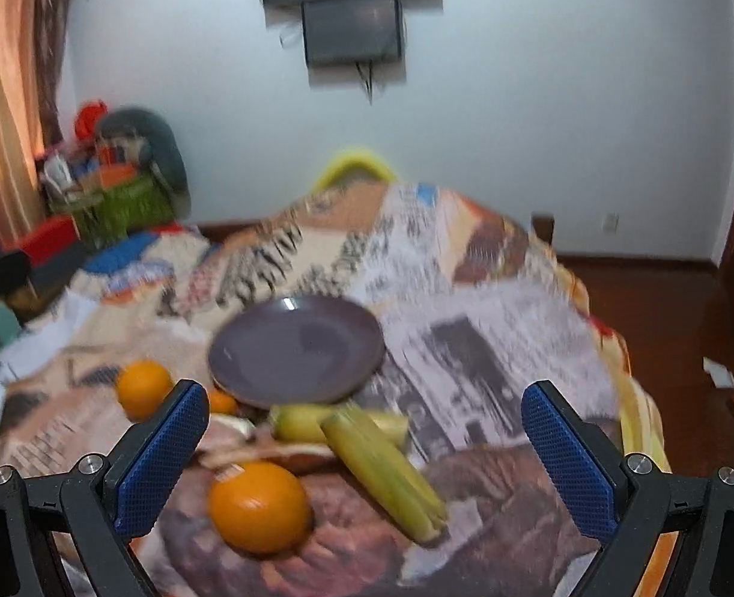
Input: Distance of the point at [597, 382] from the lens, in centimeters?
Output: 34.9
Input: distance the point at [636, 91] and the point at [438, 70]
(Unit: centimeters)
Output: 95.6
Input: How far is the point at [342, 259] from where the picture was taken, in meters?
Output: 0.630
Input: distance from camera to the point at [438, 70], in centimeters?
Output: 130.7
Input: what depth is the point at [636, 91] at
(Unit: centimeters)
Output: 117.1
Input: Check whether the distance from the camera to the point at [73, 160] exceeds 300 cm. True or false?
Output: false
